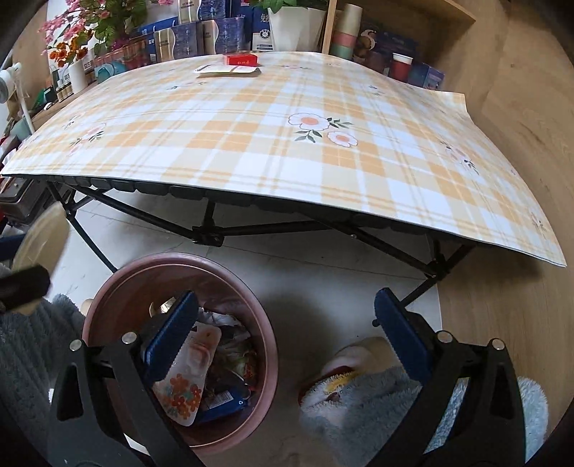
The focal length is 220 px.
1. Does point (151, 365) lie farther from the camera than point (331, 53)?
A: Yes
B: No
B
2. Does point (420, 204) lie farther from the camera than point (231, 127)?
A: Yes
B: No
B
3. Does point (338, 47) lie farther from the camera than point (290, 101)?
A: Yes
B: No
A
4. Compute the depth of point (240, 96) in camera coordinates.
A: 352 millimetres
B: 222 millimetres
B
5. Quick check: how far is point (338, 47) from point (290, 101)?
A: 271 millimetres
B: 471 millimetres
B
